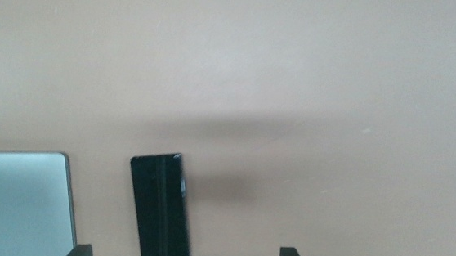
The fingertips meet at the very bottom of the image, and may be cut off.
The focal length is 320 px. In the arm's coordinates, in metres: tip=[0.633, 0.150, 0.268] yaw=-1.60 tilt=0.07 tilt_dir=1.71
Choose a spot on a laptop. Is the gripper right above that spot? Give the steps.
Laptop: pixel (11, 231)
Spot straight below the gripper: (215, 156)
Gap right in the picture ≈ -0.303 m
Gap up in the picture ≈ -0.113 m
Picture right, in the arm's axes = (cos(yaw), sin(yaw)) = (cos(-1.60), sin(-1.60)) = (-0.029, -1.000)
Picture up, in the arm's axes = (-sin(yaw), cos(yaw)) = (1.000, -0.029)
Move = gap right × picture right + gap up × picture up = -0.303 × (-0.029, -1.000) + (-0.113) × (1.000, -0.029) = (-0.104, 0.306) m
New position = tip + move = (0.633, 0.150) + (-0.104, 0.306) = (0.529, 0.456) m
Distance to move = √((-0.104)² + 0.306²) = 0.323 m
Lined up (within 0.02 m)? 0.323 ≥ 0.02, so no
